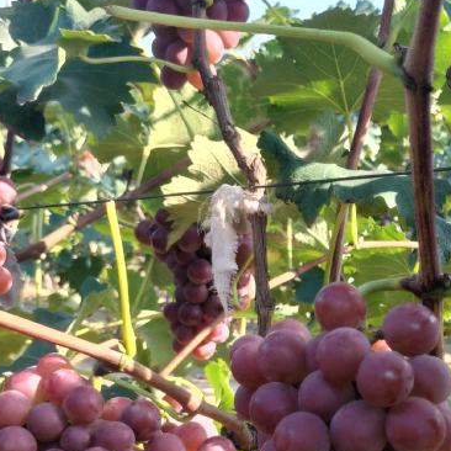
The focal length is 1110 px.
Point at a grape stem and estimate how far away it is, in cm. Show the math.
Pixel: (279, 32)
Opposite edges: (105, 9), (392, 54)
Apparent size = √((392 - 105)² + (54 - 9)²) = 291 px
Actual size ≈ 13.3 cm
Distance = focal length · actual size / apparent size = 1110 · 13.3 / 291 = 50.7 cm
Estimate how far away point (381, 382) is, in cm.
52.6
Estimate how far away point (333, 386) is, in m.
0.55
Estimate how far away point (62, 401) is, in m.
0.80
